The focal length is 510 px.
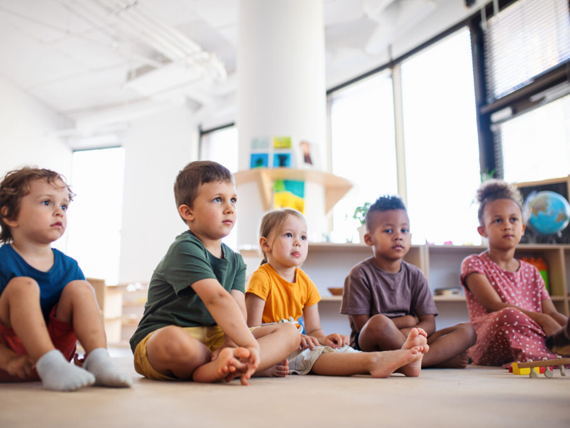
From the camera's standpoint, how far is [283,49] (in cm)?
388

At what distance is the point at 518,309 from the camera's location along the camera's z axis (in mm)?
2111

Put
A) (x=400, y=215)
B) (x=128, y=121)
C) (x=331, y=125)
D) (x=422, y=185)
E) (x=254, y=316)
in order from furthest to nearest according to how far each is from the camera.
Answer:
(x=128, y=121)
(x=331, y=125)
(x=422, y=185)
(x=400, y=215)
(x=254, y=316)

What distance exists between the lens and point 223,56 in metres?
6.26

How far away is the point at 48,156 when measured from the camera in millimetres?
7412

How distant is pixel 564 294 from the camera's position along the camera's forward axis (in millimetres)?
2967

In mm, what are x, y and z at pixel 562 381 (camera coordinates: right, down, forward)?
(715, 432, 1326)

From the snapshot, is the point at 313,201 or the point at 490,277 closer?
the point at 490,277

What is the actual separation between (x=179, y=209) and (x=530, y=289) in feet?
5.59

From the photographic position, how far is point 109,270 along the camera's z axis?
7.25m

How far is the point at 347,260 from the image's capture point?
313 centimetres

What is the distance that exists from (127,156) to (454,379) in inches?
260

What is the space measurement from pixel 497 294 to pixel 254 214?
1893mm

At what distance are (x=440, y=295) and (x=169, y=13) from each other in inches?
163

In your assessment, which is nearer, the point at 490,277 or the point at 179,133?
the point at 490,277

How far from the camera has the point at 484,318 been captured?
220cm

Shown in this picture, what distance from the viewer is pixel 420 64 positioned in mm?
5123

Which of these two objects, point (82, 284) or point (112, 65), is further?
point (112, 65)

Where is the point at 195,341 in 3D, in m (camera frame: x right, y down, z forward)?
(-0.22, 0.31, 1.22)

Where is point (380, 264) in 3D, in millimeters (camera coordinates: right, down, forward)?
(393, 209, 2117)

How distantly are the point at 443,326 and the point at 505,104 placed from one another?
2.13 metres

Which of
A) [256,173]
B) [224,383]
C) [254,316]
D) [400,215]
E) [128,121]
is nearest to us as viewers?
[224,383]

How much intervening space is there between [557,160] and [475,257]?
6.54ft
